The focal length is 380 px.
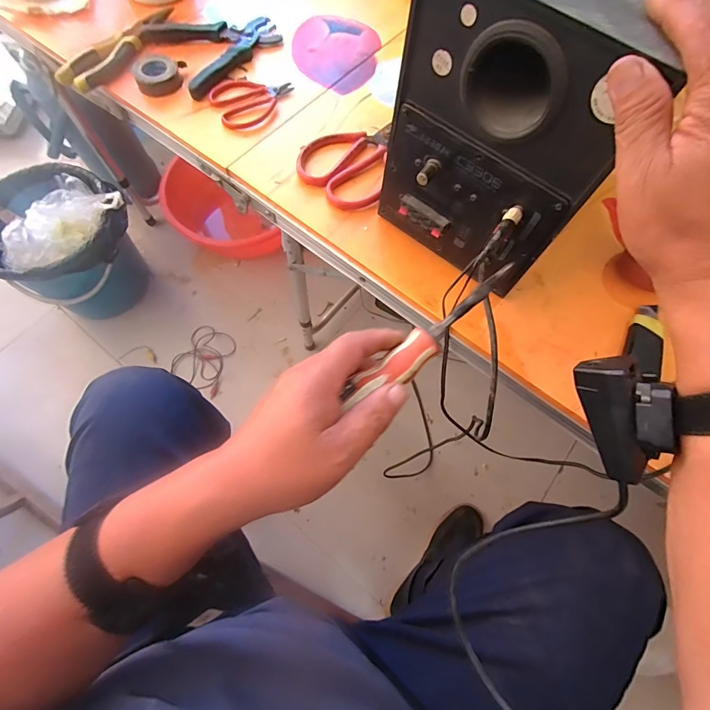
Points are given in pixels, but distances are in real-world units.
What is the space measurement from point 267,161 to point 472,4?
274mm

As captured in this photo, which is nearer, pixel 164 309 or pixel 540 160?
pixel 540 160

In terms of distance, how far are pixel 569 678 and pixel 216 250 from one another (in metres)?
1.027

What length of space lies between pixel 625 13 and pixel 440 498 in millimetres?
786

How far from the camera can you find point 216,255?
992 mm

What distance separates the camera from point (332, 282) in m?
0.951

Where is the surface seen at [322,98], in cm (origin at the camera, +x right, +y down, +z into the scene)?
(-4.1, -32.2, 47.3)

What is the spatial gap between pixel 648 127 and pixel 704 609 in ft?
0.770

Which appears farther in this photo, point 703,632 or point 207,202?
point 207,202

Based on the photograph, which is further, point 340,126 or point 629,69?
point 340,126

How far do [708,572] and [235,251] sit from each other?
103.1 cm

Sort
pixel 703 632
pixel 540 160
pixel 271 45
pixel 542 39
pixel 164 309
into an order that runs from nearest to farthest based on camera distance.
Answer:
pixel 703 632, pixel 542 39, pixel 540 160, pixel 271 45, pixel 164 309

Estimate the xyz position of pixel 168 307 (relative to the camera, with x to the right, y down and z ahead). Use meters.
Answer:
(-0.468, -0.120, 0.945)

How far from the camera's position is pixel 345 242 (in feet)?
1.329

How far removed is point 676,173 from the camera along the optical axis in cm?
17.9

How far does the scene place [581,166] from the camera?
0.816ft

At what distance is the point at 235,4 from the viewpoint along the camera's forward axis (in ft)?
1.758

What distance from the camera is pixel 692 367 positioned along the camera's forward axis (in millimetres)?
189

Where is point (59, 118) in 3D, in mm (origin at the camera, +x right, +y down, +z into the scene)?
(-629, -504, 801)

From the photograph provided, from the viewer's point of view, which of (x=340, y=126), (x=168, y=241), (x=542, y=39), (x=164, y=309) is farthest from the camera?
(x=168, y=241)

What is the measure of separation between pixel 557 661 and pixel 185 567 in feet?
1.049

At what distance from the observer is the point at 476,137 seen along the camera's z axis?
0.274m

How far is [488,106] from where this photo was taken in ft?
0.883
